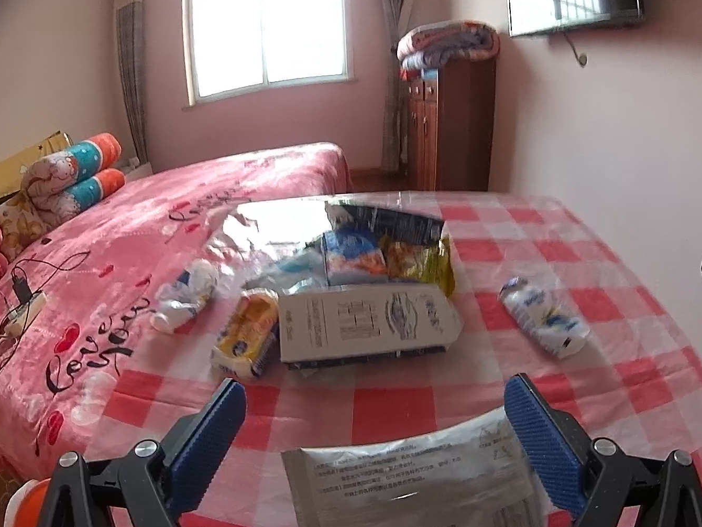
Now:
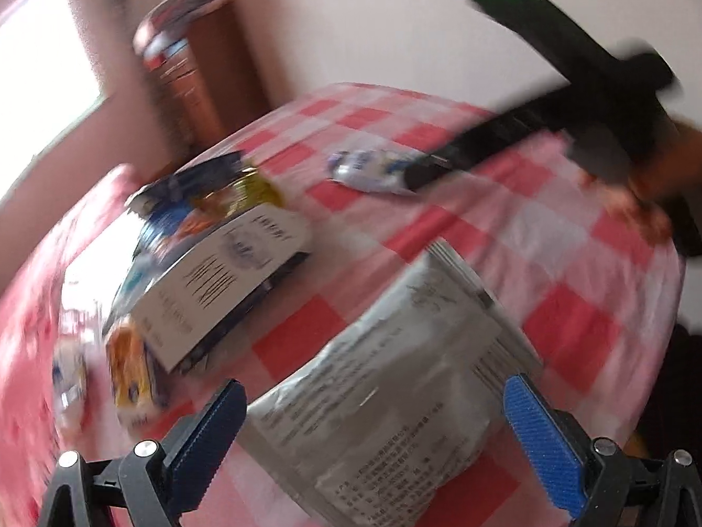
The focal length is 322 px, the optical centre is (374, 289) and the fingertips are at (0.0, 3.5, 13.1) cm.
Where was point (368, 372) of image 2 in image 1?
[418, 478]
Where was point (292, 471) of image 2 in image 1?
[314, 514]
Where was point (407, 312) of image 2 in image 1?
[471, 448]
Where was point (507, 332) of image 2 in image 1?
[535, 497]
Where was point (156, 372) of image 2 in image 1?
[269, 352]
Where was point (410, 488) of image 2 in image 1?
out of view
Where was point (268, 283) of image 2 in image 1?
[400, 353]
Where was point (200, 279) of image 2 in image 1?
[351, 315]
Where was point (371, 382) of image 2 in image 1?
[416, 486]
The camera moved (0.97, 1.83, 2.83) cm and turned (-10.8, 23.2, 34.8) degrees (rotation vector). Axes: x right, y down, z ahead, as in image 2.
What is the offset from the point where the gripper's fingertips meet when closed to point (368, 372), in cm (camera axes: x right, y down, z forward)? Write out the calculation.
Match in image 1: (418, 478)
Lens distortion: too large to triangulate
Depth by eye ~ 12.7 cm
Right of the camera = (x - centre x) * depth / focal length = (368 - 374) * 12.7 / 322 = -0.2 cm
Down from the camera = (y - centre y) * depth / focal length = (372 - 289) * 12.7 / 322 = 3.3 cm
From the fingertips = (right, down, depth) - fingertips = (-0.2, 3.3, 12.7) - (0.0, 3.5, 13.1) = (-0.2, -0.2, -0.4) cm
Between the fingers? yes
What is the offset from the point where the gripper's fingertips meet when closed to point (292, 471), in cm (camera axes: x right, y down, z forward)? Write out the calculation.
Match in image 1: (314, 514)
Lens distortion: too large to triangulate
Depth by eye ~ 11.2 cm
Right of the camera ~ -3.3 cm
Down from the camera ~ 7.3 cm
From the fingertips = (right, down, depth) - fingertips = (-3.3, 7.3, 11.2) - (0.0, 3.5, 13.1) = (-3.3, 3.8, -1.9) cm
Between the fingers? no
